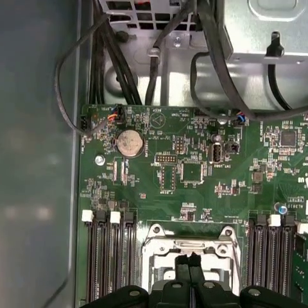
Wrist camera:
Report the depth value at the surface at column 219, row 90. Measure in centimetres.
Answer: I'd say 21.0 centimetres.
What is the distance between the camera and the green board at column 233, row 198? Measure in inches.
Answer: Its depth is about 7.6 inches.
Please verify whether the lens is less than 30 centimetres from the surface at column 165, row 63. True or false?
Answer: True.
